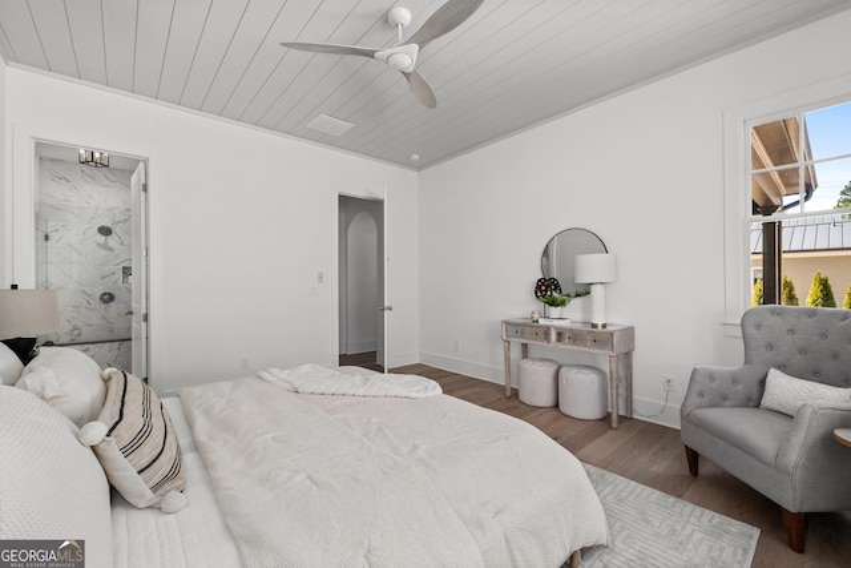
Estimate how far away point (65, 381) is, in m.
1.159
